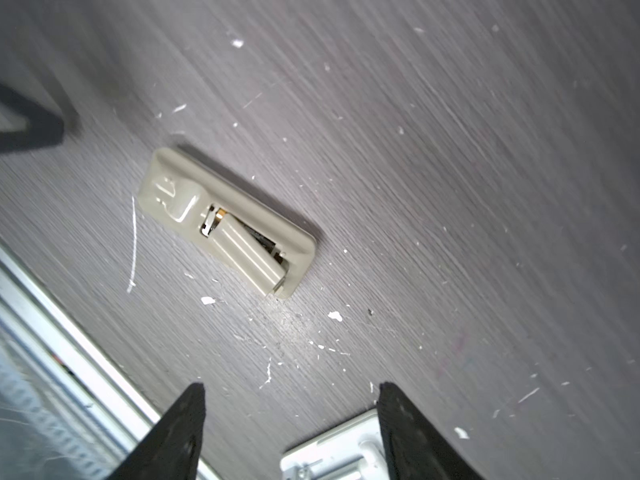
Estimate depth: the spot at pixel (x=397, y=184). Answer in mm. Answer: 190
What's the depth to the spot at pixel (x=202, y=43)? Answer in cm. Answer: 17.6
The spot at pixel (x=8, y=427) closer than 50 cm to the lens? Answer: Yep
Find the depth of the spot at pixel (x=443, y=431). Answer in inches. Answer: 9.0
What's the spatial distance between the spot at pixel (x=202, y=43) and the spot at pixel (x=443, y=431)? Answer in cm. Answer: 32.9
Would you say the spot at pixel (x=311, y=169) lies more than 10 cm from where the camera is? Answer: Yep
